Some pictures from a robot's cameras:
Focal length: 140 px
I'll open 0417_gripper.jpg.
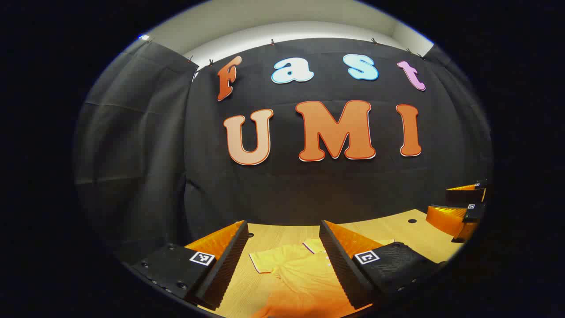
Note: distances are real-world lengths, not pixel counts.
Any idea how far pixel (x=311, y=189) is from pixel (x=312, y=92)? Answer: 56.3 cm
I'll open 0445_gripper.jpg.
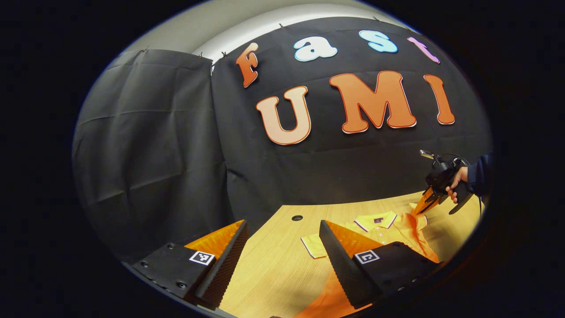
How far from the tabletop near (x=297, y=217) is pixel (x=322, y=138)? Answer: 46.2 cm
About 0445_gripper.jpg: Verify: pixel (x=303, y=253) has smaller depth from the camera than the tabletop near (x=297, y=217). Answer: yes
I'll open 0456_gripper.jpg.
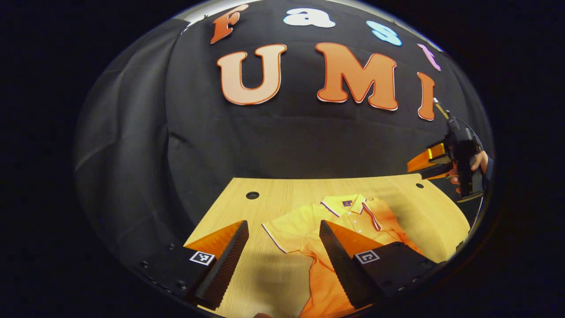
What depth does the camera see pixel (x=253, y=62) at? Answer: 42.6 cm
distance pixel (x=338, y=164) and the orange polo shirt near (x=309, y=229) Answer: 38.5 cm
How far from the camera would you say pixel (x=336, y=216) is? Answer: 42.0 cm
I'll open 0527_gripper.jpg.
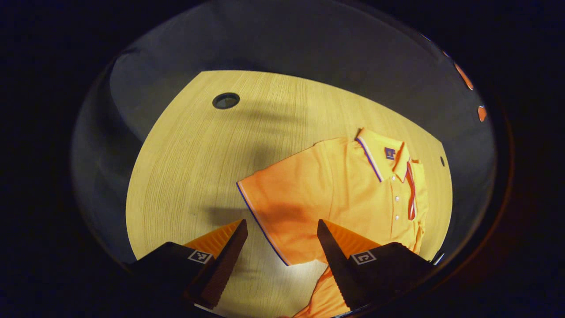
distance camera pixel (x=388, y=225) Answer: 18.6 cm
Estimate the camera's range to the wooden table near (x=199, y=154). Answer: 19.6 cm
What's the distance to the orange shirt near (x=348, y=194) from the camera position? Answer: 20.5 cm
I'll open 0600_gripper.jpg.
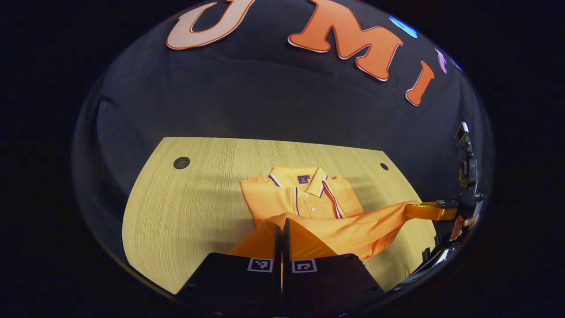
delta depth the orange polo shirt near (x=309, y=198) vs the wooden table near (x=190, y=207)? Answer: 8.0 cm
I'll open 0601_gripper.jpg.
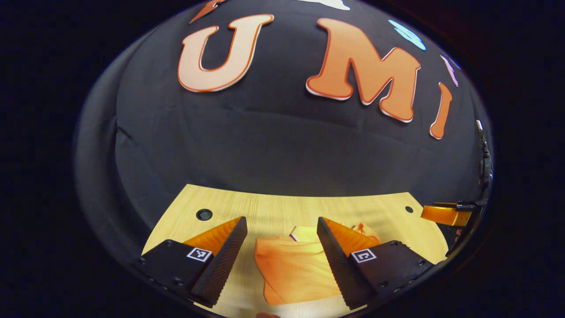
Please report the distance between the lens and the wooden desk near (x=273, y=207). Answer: 45.4 cm
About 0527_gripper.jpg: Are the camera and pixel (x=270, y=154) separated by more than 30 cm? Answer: no
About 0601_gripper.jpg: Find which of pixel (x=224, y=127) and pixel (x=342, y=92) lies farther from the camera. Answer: pixel (x=224, y=127)
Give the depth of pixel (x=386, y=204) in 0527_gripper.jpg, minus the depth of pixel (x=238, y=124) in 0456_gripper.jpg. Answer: -36.3 cm
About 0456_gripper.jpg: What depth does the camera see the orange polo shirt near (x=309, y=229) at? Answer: 37.6 cm
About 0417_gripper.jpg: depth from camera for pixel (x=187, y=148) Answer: 77.1 cm
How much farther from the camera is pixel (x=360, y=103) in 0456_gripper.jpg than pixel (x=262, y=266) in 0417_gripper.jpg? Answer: 12.4 cm
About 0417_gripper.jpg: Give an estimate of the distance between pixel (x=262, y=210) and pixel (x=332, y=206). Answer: 38.1 cm
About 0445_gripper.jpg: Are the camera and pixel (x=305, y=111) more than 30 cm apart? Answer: yes
